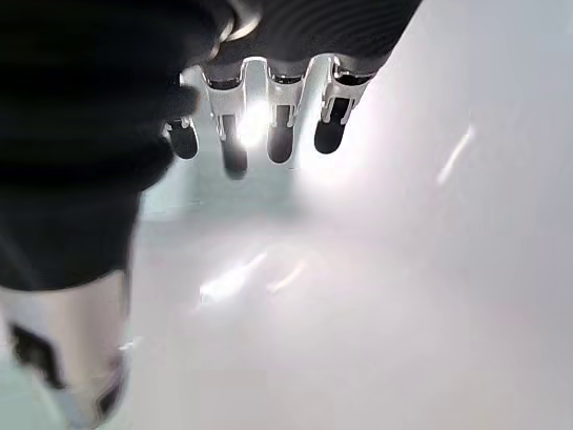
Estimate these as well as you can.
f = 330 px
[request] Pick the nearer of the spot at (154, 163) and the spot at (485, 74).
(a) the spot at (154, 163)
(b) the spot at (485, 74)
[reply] a
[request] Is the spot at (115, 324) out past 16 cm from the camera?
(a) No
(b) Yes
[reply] a
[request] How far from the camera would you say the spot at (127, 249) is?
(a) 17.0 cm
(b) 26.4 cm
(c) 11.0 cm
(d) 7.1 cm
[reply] d
